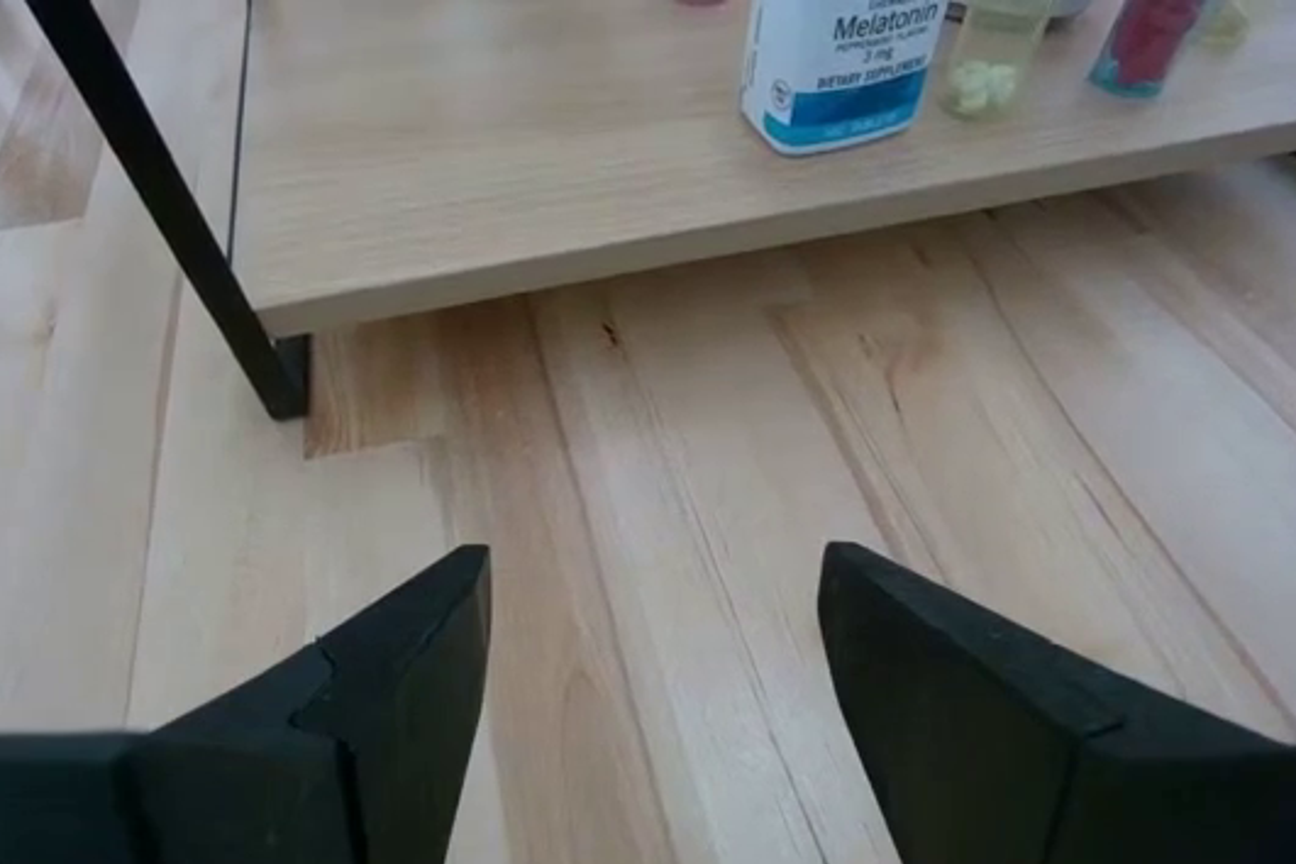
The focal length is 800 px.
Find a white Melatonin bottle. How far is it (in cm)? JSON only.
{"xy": [840, 69], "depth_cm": 22.1}
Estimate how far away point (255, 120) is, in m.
0.272
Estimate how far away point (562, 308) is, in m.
0.277
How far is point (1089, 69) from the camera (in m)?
0.273
